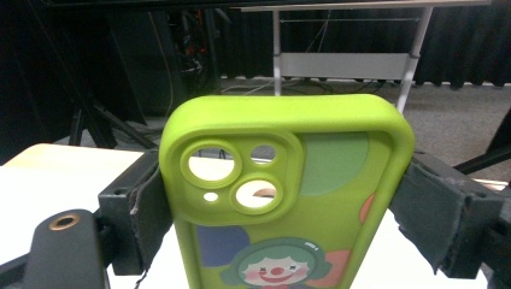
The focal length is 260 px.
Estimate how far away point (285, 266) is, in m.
0.102
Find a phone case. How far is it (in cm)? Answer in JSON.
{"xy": [277, 217], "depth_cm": 8.4}
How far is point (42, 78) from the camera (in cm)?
125.6
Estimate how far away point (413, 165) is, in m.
0.078
